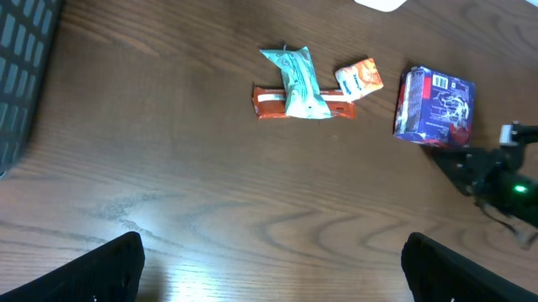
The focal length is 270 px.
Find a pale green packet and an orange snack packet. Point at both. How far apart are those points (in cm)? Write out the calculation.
Pale green packet: pixel (307, 106), depth ≈ 37.7 cm
Orange snack packet: pixel (267, 97), depth ≈ 40.1 cm
Offset in the image plane ≈ 5.7 cm
Depth offset = 40.1 − 37.7 = 2.4 cm
Straight-line distance = √(offset in the image plane² + depth offset²) = √(5.7² + 2.4²) = 6.2 cm
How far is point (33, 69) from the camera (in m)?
0.298
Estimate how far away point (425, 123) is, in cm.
45.2
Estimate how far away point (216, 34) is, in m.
0.396
